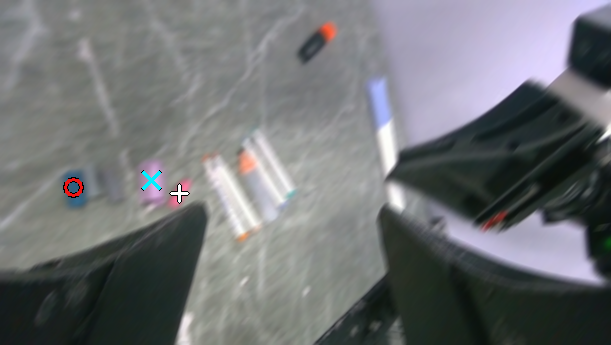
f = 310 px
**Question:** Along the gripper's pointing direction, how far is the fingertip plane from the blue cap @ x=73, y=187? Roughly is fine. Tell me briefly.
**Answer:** Around 8 centimetres to go.

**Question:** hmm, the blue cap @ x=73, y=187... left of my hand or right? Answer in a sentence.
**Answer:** For the blue cap @ x=73, y=187, it's left.

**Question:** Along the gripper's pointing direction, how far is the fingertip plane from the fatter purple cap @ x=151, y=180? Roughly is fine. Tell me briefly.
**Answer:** Roughly 11 centimetres.

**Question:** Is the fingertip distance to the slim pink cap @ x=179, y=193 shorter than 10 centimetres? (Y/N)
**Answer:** N

